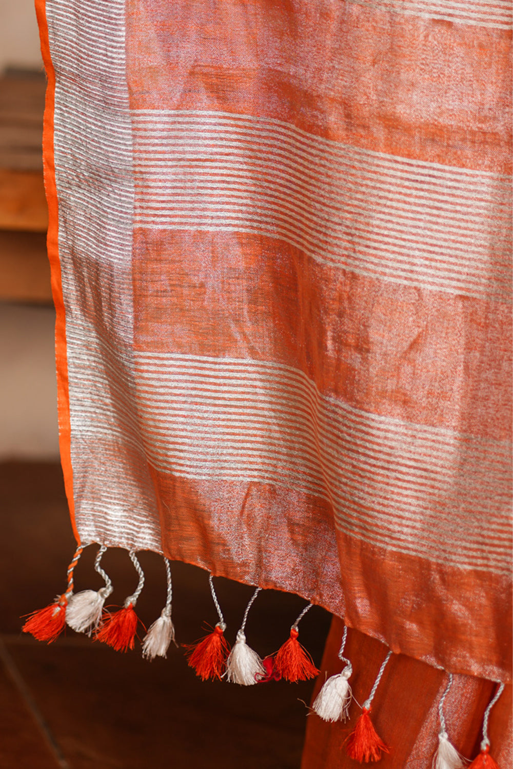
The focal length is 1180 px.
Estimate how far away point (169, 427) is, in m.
0.693
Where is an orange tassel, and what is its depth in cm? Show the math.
Location: (294, 661)
Edges: (291, 627), (301, 680)
Span in the image = √((301 - 291)² + (680 - 627)²) = 54 px
Physical span ≈ 3.2 cm
Distance from the camera = focal length · physical span / span in the image = 1180 · 3.2 / 54 = 69.9 cm
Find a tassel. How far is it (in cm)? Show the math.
Location: (366, 730)
Edges: (361, 763), (389, 651)
Span in the image = √((389 - 361)² + (763 - 651)²) = 115 px
Physical span ≈ 6.6 cm
Distance from the camera = focal length · physical span / span in the image = 1180 · 6.6 / 115 = 67.7 cm
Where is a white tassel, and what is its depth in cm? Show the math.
Location: (334, 697)
Edges: (325, 720), (347, 665)
Span in the image = √((347 - 325)² + (720 - 665)²) = 59 px
Physical span ≈ 3.4 cm
Distance from the camera = focal length · physical span / span in the image = 1180 · 3.4 / 59 = 68.0 cm
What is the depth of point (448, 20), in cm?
59.2
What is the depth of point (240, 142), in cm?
65.6
